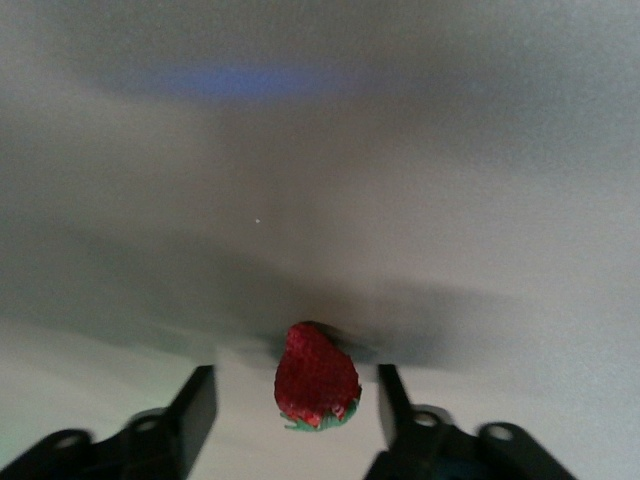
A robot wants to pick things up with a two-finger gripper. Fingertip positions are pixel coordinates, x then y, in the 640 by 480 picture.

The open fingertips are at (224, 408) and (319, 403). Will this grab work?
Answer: No

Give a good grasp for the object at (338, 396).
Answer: [[250, 354], [386, 374]]

